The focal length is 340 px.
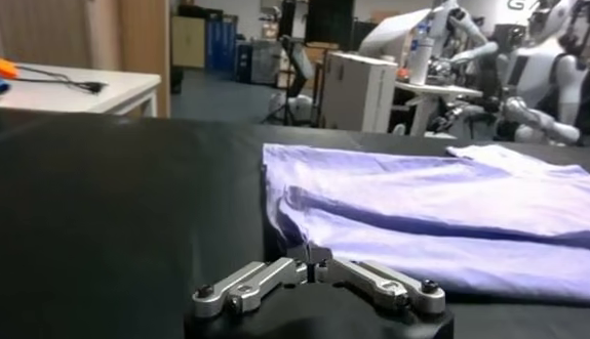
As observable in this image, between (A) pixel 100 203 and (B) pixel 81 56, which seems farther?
(B) pixel 81 56

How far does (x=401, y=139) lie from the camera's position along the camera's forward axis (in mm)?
636

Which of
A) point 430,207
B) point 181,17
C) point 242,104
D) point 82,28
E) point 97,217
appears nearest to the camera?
point 97,217

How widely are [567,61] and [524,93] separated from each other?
0.240 meters

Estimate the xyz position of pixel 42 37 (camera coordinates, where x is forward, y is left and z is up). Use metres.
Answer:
(1.670, 1.261, 0.660)

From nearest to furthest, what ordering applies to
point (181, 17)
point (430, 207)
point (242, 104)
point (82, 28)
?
point (430, 207)
point (82, 28)
point (242, 104)
point (181, 17)

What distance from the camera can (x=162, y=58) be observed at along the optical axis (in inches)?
76.11

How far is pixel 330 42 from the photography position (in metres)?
2.174

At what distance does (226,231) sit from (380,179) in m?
0.214

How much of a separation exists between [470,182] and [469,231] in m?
0.155

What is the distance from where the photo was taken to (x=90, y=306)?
213mm

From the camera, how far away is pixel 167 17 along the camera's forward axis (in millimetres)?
1859

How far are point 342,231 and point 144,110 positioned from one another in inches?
40.88

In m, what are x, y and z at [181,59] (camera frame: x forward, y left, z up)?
(6.904, 2.337, 2.248)

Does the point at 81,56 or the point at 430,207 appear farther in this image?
the point at 81,56

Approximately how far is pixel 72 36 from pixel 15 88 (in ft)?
3.692

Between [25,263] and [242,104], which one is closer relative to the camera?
[25,263]

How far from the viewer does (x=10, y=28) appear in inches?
65.77

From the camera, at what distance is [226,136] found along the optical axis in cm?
54.9

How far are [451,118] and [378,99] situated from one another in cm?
111.0

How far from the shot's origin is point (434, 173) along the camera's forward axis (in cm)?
45.9

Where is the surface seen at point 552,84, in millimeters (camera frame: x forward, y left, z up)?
(1787, -1375, 454)

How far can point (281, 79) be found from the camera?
19.455 ft
